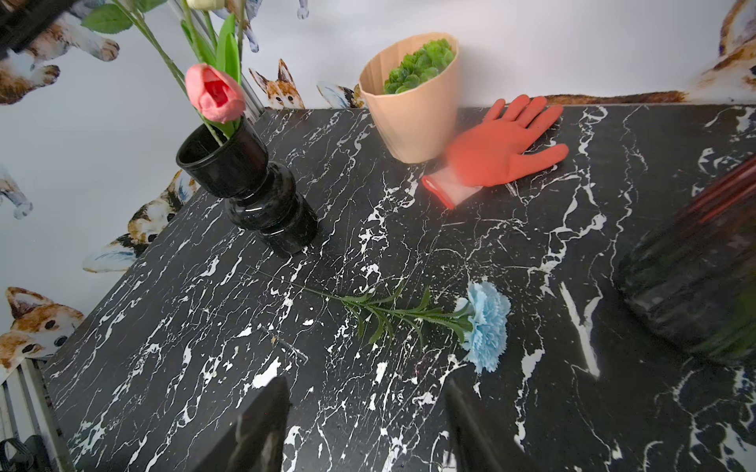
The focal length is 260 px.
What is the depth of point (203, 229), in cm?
53.2
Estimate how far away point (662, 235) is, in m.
0.192
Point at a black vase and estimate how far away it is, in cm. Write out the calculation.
Pixel: (266, 207)
Edge pixels: (226, 211), (277, 162)
Size in the image = √((277 - 226)² + (211 - 162)²) = 71 px
Physical size ≈ 9.0 cm
Depth = focal length × physical size / size in the image = 260 × 9.0 / 71 = 33.0 cm
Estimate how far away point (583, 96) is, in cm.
38.5
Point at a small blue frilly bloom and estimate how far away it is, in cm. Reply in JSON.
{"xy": [484, 345], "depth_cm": 21.6}
